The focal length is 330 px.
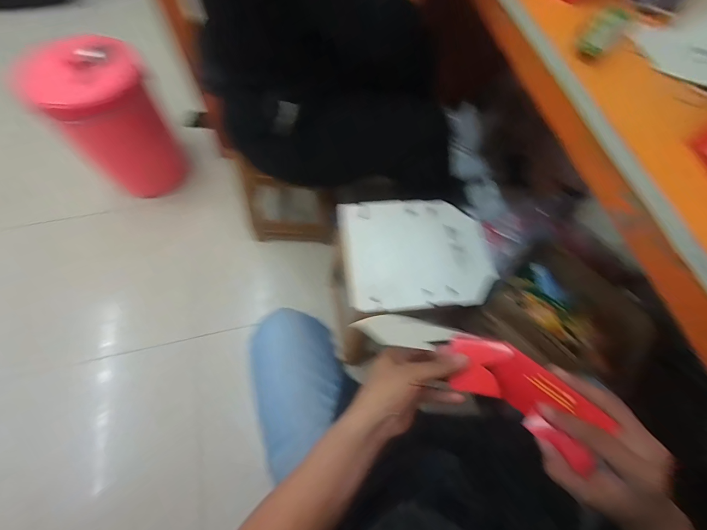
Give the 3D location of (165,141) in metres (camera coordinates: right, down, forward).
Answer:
(-0.783, -0.516, 1.377)

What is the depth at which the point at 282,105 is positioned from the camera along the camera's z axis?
2.424 feet

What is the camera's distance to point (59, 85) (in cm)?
101.1

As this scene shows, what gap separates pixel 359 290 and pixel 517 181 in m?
0.94

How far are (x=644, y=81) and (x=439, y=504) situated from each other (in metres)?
0.71

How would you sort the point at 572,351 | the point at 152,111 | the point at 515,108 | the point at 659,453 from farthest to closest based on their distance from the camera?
the point at 152,111, the point at 515,108, the point at 572,351, the point at 659,453

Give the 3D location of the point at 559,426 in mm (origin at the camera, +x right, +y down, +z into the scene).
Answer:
(196, 154, 315)

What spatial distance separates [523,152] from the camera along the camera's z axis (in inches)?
49.42

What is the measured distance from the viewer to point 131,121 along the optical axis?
1.23 metres

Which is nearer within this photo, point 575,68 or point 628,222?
point 628,222

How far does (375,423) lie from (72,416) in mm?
1918

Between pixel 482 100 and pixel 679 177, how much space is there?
907mm

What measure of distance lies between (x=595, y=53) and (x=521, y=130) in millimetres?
726

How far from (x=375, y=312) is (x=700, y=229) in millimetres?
552

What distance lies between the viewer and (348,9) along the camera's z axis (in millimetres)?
685

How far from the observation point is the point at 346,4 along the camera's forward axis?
2.234ft

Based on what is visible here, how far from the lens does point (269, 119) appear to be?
0.83 m

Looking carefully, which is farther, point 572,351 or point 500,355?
point 572,351

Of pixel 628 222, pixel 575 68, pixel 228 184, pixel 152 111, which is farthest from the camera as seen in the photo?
pixel 228 184

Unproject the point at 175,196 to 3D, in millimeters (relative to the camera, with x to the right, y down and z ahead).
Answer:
(-842, -321, 1559)

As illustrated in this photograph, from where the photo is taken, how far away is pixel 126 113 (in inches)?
47.37

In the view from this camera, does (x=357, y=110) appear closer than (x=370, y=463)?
No

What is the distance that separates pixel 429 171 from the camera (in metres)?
0.89
